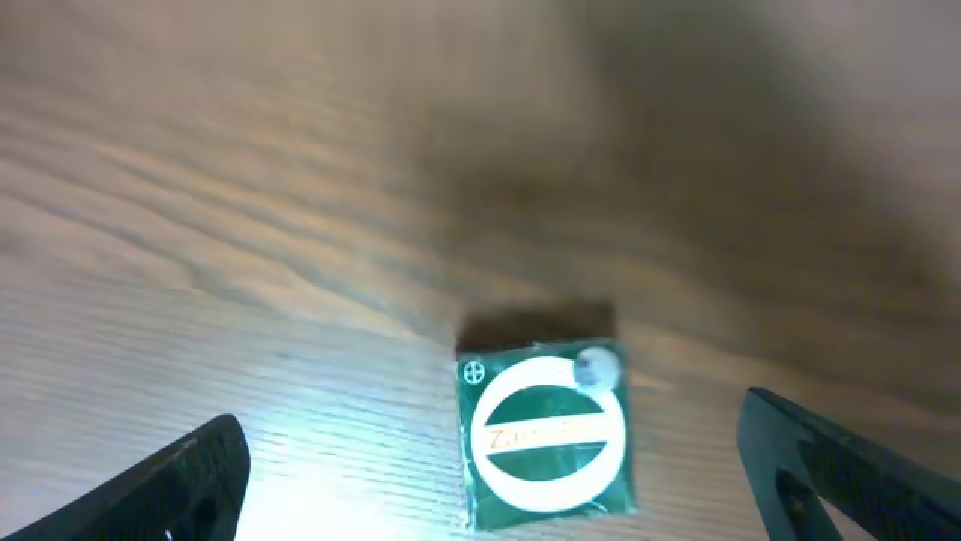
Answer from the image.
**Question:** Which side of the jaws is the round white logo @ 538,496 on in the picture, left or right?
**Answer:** Right.

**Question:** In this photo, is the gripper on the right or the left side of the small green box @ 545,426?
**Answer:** Left.

